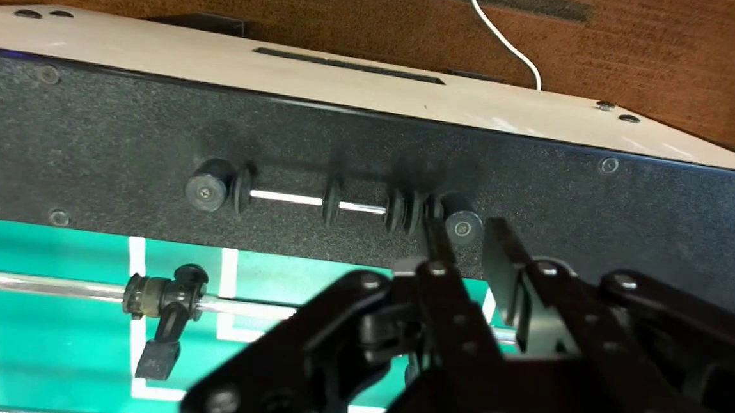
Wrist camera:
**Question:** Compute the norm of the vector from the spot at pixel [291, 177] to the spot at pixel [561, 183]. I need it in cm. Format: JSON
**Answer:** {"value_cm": 19.6}

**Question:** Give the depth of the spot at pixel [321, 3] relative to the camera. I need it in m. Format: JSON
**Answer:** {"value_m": 1.092}

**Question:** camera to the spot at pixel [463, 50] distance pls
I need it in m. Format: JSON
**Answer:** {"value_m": 1.155}

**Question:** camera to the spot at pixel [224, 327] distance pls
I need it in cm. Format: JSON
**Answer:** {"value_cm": 48.9}

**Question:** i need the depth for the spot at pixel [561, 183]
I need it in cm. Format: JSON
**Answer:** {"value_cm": 34.1}

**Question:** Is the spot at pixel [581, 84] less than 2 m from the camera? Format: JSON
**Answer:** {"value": true}

